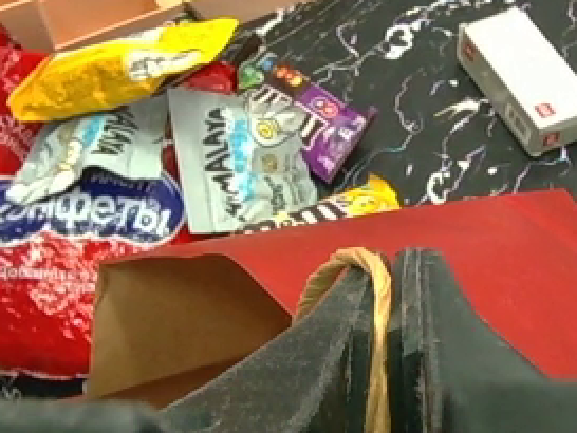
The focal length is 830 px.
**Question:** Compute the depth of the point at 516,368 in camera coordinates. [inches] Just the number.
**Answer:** 3.6

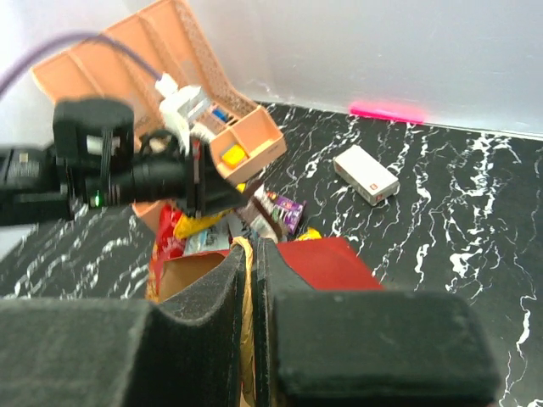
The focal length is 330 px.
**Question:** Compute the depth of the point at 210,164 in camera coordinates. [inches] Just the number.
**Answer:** 16.3

